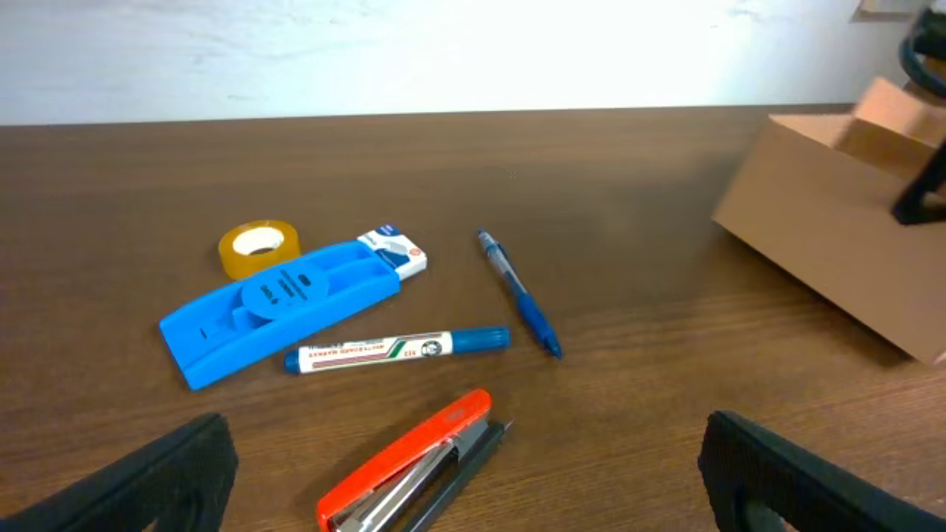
How far away along the pointing direction is the blue plastic moulding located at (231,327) from the gripper fingertips?
A: 37.3 centimeters
B: 17.3 centimeters
B

How far from the tips of my gripper is the blue cap located at (484,339)?
A: 13.8 centimeters
B: 8.8 centimeters
C: 21.6 centimeters
C

Where does the blue plastic moulding sit laterally compared with the fingertips?
A: right: 14.6 centimeters
B: left: 14.6 centimeters
B

